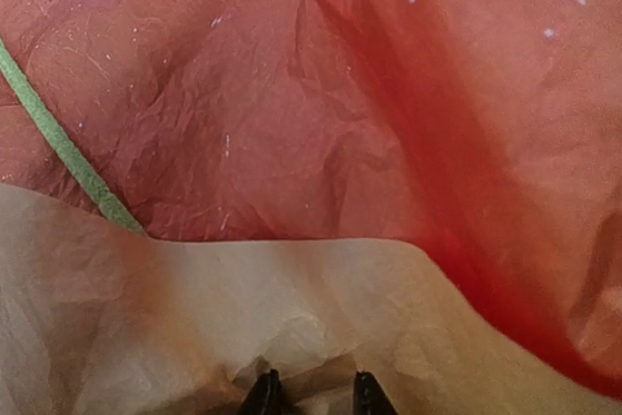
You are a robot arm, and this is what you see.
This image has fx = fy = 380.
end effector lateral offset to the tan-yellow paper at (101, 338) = 6 centimetres to the left
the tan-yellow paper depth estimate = 9 centimetres
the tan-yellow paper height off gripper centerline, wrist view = 1 centimetre up
